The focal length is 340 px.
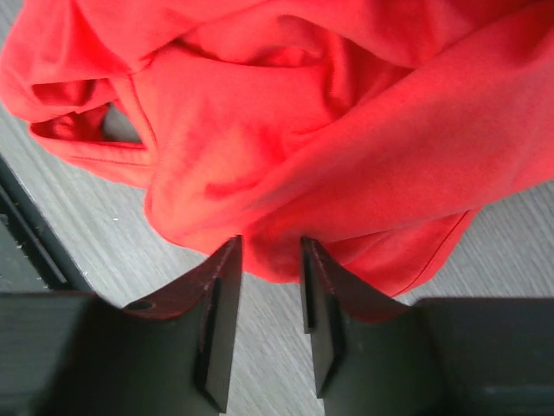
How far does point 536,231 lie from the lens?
0.516 ft

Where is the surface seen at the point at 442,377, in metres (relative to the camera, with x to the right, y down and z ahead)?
(0.017, 0.018, 0.035)

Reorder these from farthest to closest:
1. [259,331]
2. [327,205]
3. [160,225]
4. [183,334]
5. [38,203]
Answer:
[38,203] > [259,331] > [160,225] > [327,205] > [183,334]

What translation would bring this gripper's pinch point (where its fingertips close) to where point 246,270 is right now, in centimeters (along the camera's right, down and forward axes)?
(-1.2, 1.1, 0.6)

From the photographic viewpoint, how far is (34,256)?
0.270m

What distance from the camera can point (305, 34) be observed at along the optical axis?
10.4cm

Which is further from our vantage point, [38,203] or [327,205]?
[38,203]

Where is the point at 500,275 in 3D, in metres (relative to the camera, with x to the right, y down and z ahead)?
(0.111, 0.034, 0.167)

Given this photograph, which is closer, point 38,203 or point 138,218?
point 138,218

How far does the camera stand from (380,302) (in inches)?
3.08

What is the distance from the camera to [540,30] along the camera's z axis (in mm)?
94

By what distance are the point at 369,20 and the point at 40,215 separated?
0.940 ft

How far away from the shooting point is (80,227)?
24.1 centimetres

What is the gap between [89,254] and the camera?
24.5cm

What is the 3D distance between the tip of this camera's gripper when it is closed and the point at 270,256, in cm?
0.6

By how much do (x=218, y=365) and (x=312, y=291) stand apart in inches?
1.62

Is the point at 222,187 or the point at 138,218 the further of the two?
the point at 138,218

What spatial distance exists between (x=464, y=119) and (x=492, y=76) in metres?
0.013

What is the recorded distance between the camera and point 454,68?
0.309 feet

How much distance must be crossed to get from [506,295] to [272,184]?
13.7 centimetres

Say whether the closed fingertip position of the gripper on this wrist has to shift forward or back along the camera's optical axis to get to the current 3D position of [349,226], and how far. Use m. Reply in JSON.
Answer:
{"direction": "back", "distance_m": 0.023}

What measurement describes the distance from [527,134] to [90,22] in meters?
0.169

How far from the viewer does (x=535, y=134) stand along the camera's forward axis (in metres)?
0.104

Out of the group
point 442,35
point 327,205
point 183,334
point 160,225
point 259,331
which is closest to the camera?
point 183,334

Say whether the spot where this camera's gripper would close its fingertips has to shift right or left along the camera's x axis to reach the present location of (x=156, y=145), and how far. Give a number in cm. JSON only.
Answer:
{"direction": "left", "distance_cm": 5.5}

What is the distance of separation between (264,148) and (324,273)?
49 millimetres

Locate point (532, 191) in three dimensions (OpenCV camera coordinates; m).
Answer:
(0.116, -0.007, 0.153)
